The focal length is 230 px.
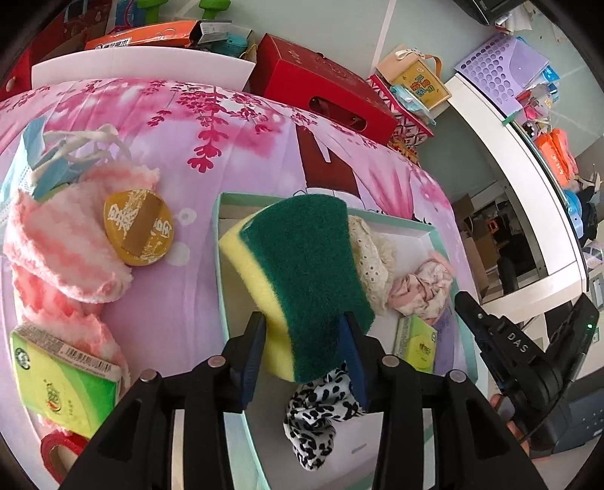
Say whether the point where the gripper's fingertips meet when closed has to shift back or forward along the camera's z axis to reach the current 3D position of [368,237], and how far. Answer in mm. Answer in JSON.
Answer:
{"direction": "forward", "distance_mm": 35}

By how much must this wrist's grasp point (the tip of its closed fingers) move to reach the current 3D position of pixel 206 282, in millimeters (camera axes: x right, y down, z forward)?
(-63, -19, 15)

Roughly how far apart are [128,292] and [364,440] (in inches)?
8.39

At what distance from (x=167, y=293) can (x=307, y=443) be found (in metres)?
0.118

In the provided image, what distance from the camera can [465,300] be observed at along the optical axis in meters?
0.187

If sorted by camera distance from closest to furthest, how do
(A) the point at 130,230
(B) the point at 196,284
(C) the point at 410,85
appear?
(A) the point at 130,230, (B) the point at 196,284, (C) the point at 410,85

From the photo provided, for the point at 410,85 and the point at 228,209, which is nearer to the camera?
the point at 228,209

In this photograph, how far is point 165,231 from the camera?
0.132 metres

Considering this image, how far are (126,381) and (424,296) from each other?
0.259m

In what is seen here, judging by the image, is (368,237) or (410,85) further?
(410,85)

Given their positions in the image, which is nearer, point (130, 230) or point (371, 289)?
point (130, 230)

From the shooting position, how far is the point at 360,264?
0.157 m

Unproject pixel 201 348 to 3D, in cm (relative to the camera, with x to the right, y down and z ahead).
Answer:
(-6.1, 5.5, 12.7)

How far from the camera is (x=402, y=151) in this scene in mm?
565

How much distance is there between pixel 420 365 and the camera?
17.7 cm

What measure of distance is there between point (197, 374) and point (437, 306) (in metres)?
0.228

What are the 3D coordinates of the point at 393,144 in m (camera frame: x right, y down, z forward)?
(0.265, -0.329, 0.566)

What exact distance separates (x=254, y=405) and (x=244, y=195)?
141 mm

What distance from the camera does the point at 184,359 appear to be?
0.387ft

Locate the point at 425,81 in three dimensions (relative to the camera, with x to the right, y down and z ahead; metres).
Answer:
(0.367, -0.527, 0.458)

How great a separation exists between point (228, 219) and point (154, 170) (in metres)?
0.072

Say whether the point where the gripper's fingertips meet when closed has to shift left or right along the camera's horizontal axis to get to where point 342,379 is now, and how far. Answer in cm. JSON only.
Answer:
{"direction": "right", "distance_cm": 2.3}

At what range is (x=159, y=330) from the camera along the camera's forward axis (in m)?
0.117

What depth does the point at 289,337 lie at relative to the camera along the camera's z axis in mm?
103

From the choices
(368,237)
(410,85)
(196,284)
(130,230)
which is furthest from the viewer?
(410,85)

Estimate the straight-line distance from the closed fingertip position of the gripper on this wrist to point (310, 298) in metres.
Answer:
0.024

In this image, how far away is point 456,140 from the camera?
83.5 centimetres
